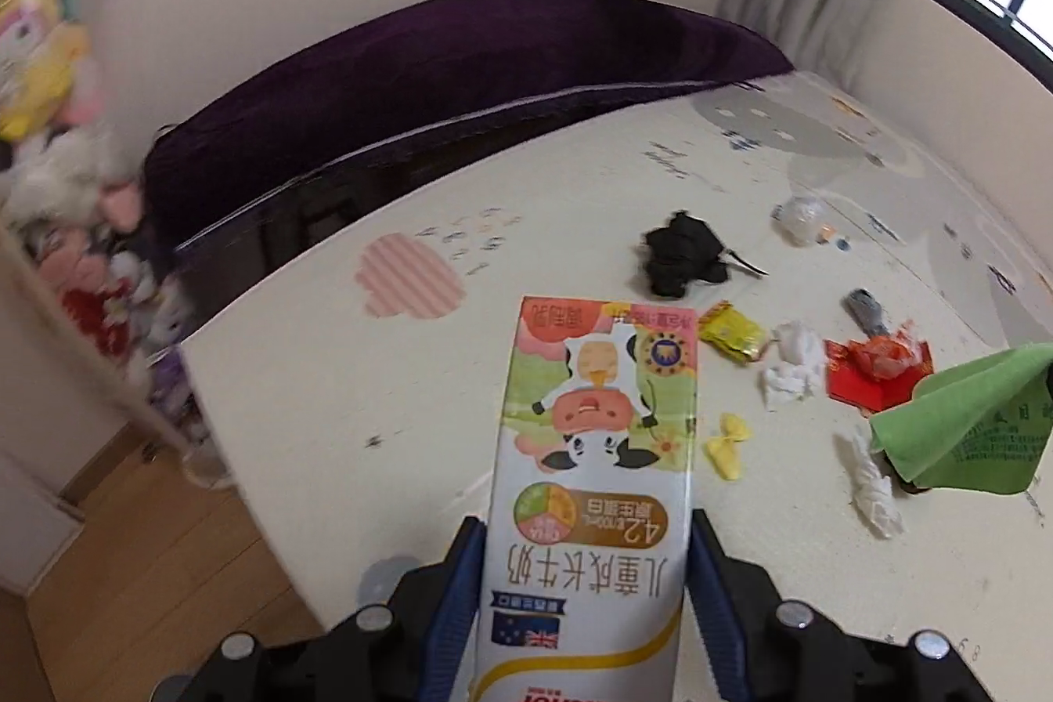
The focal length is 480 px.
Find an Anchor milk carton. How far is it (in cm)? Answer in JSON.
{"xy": [594, 493], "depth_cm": 10.7}
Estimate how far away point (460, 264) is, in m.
0.514
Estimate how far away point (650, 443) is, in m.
0.110
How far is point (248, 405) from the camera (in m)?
0.397
